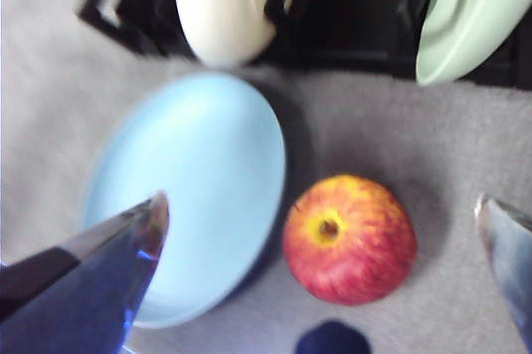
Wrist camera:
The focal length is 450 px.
Lining up with the apple located at (x=349, y=238) — what's the left/right and up/down move for the gripper? [cm] Round it. Digits only. Positive means left and up.
(-1, -7)
Along the tool's pointing axis, how far past the tip is the apple located at (x=349, y=238)? [cm] Round it. Digits only.
8
From the wrist camera view, is the blue plate located at (x=184, y=191) on the gripper's left side?
yes
Determine the axial distance between the fingertips and the blue plate located at (x=184, y=191). [cm] Round it. Digits only.
21
